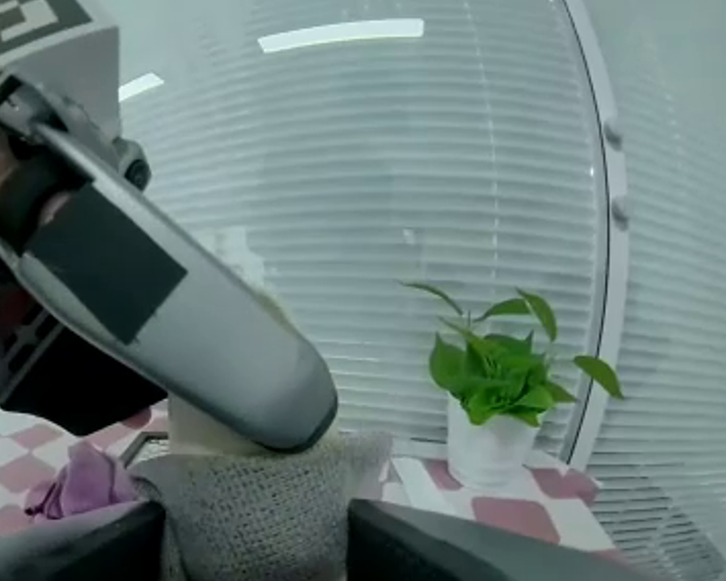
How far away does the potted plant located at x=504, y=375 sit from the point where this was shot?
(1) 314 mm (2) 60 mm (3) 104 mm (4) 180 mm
1
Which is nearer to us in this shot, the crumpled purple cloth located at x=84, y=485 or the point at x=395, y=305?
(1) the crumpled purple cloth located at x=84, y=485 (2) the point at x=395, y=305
1
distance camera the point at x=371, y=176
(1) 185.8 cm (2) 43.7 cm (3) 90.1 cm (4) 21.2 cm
2
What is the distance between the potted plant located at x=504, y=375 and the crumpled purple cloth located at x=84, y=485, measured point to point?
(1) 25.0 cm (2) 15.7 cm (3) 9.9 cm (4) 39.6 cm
4
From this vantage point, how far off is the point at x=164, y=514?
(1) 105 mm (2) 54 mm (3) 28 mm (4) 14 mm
2
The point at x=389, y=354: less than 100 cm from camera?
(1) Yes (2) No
1
